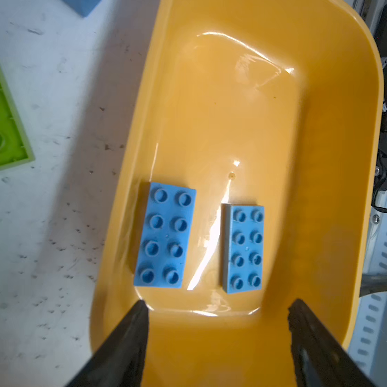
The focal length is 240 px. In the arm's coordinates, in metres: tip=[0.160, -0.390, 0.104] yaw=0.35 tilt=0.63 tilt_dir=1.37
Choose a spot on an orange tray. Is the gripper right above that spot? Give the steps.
Orange tray: pixel (370, 81)
Where the gripper would land: (179, 264)
Error right in the image ~ 0.135 m
Error up in the image ~ 0.123 m
Image right, in the arm's axes = (cos(yaw), sin(yaw)) = (cos(0.35), sin(0.35)) = (0.939, 0.343)
Image up, in the arm's axes = (-sin(yaw), cos(yaw)) = (-0.343, 0.939)
Move = error right * image right + error up * image up = 0.135 * (0.939, 0.343) + 0.123 * (-0.343, 0.939) = (0.085, 0.162) m
Goal = tip + move = (0.160, -0.390) + (0.085, 0.162) = (0.245, -0.228) m
Distance to move = sqrt(0.085**2 + 0.162**2) = 0.183 m
Lined up (within 0.02 m)? 0.183 >= 0.02, so no
